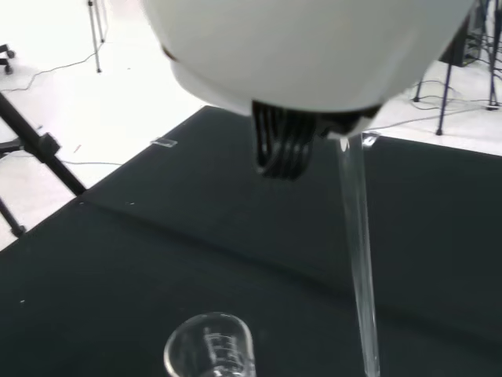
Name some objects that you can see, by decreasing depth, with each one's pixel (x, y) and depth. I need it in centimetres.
black tripod: [44, 148], 71.7 cm
clear glass beaker: [212, 344], 41.6 cm

